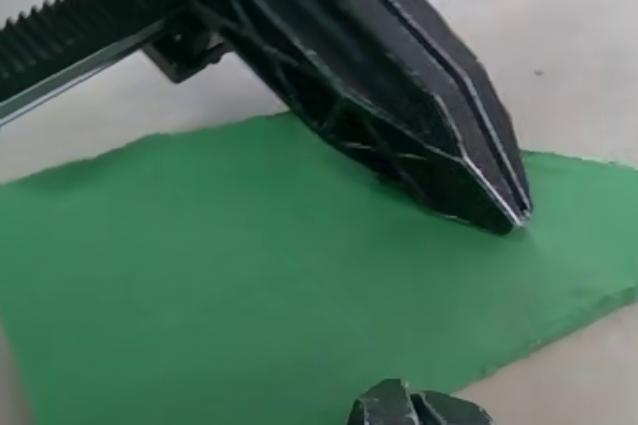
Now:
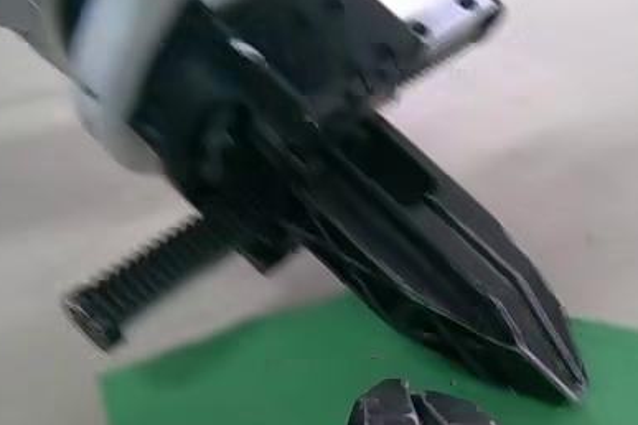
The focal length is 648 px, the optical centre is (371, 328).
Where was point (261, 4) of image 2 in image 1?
out of view
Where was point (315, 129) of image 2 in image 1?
out of view
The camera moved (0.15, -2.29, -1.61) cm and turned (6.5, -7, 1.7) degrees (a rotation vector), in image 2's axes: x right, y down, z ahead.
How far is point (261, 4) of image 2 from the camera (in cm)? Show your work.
Same point in image 1: out of view, so can't triangulate
Estimated depth ≈ 12.5 cm
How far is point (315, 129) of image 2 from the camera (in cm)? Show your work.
Same point in image 1: out of view, so can't triangulate
Estimated depth ≈ 12.3 cm
